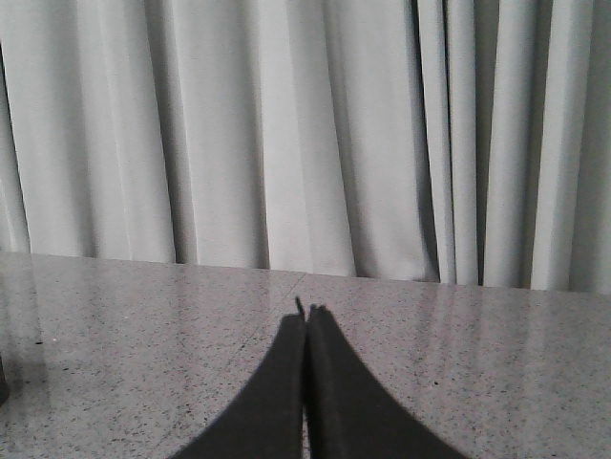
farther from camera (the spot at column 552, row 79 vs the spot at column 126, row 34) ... The spot at column 126, row 34.
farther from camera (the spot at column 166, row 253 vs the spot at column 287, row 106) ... The spot at column 166, row 253.
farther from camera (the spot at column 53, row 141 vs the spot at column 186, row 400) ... The spot at column 53, row 141.
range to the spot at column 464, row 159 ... 23 inches.
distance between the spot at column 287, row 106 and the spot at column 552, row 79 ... 13 inches.
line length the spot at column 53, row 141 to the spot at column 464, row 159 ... 24 inches.
